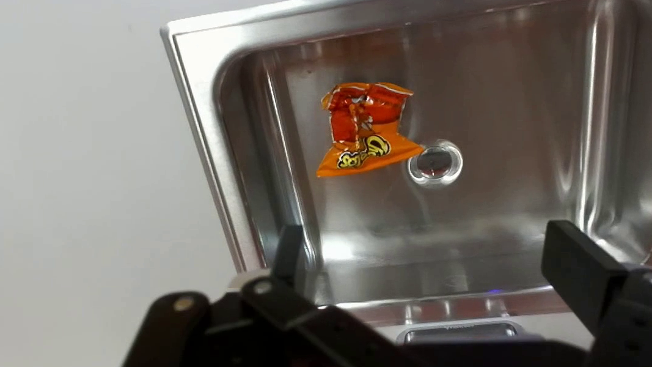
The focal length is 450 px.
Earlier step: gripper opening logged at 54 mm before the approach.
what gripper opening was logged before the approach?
The logged gripper opening was 54 mm.
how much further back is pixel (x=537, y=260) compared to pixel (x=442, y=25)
8.3 centimetres, approximately.
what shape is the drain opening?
round
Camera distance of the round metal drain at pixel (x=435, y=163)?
The camera is 54.7 centimetres from the round metal drain at pixel (x=435, y=163).
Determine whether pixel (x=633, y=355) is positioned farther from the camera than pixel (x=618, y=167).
no
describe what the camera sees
A black gripper is over a stainless steel sink with a crumpled orange and red snack-style packet lying next to the drain.
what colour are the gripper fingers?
The gripper fingers are black.
